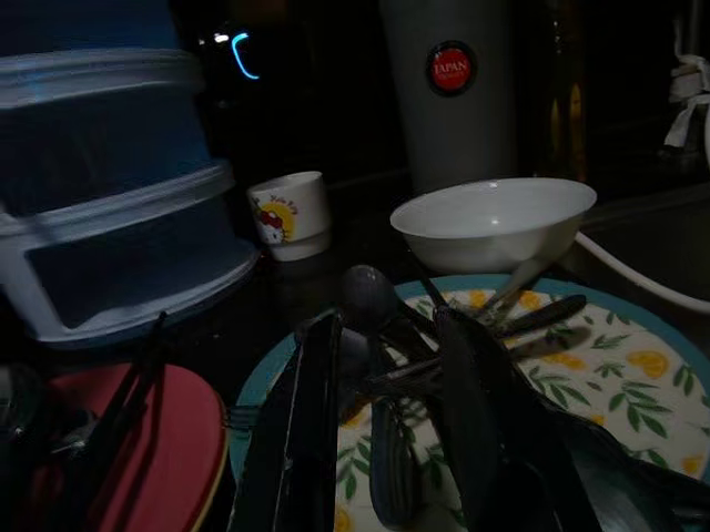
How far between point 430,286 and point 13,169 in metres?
0.334

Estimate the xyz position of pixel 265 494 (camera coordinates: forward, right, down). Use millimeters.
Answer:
(61, -13, 33)

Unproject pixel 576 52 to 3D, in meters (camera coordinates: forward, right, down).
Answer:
(0.482, 0.235, -0.217)

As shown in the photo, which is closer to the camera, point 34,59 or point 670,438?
point 670,438

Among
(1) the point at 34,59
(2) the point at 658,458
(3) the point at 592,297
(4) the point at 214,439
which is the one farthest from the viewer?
(1) the point at 34,59

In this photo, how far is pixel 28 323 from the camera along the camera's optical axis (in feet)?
1.242

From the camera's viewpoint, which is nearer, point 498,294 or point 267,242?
point 498,294

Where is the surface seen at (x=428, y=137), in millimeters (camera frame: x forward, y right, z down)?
(453, 72, -119)

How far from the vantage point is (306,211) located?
1.550 ft

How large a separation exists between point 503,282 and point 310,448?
25.4cm

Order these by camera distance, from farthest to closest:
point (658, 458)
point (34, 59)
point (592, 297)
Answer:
point (34, 59) → point (592, 297) → point (658, 458)

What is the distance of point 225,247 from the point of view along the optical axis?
51.5cm

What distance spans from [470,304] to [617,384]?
0.334ft

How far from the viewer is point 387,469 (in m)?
0.169

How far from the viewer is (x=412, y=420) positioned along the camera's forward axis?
0.193 meters

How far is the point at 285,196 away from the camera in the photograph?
46.0 centimetres

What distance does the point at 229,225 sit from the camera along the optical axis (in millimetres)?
532

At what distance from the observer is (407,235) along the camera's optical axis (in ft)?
1.119

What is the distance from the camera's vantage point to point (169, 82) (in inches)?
14.68

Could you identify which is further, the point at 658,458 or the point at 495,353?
the point at 658,458

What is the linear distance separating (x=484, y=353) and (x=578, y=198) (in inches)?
11.97

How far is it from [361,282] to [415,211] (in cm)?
13.8

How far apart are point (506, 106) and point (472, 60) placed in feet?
0.199
